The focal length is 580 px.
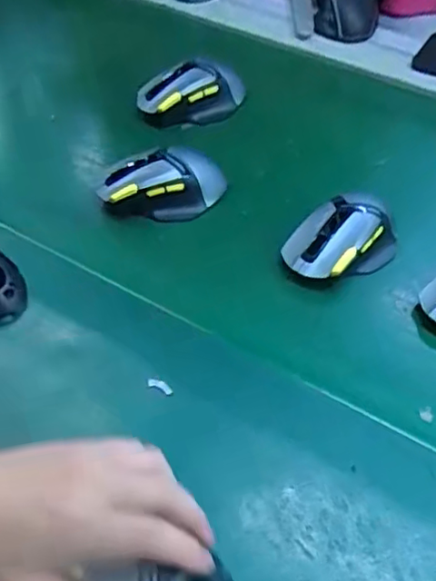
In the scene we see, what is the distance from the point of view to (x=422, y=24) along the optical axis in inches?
29.94

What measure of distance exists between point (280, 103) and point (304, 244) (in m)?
0.23

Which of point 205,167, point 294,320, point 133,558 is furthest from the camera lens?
point 205,167

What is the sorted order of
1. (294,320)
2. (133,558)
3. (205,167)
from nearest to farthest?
(133,558) → (294,320) → (205,167)

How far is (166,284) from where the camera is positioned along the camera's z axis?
548mm

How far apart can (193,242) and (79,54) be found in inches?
20.21

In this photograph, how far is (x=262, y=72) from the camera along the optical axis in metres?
0.72

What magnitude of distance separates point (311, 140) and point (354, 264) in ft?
0.61

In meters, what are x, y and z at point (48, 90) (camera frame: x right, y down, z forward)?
(-0.267, -0.299, 1.003)

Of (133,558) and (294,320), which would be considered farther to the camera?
(294,320)

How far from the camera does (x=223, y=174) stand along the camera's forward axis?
605mm

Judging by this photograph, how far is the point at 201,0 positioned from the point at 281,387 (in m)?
0.57

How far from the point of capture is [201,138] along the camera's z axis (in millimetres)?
656

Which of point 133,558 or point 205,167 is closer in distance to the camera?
point 133,558

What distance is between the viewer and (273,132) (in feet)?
2.15

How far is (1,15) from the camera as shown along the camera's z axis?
3.126ft

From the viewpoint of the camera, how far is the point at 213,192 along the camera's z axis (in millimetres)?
582

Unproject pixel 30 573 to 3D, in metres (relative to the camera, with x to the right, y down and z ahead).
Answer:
(-0.105, 0.156, 0.294)

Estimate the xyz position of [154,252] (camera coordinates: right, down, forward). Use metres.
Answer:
(-0.059, -0.030, 0.561)

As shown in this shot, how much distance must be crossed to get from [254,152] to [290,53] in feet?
0.55

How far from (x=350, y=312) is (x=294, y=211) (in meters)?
0.15

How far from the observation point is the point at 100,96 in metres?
0.99
